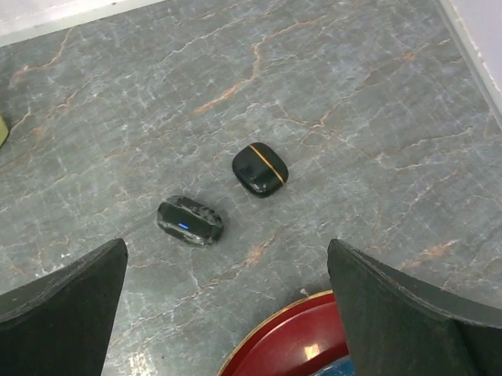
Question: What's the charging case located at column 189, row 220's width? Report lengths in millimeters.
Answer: Maybe 38mm.

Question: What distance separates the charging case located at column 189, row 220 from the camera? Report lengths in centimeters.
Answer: Its depth is about 33.0cm.

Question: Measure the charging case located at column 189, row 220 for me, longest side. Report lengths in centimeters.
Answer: Approximately 6.5cm.

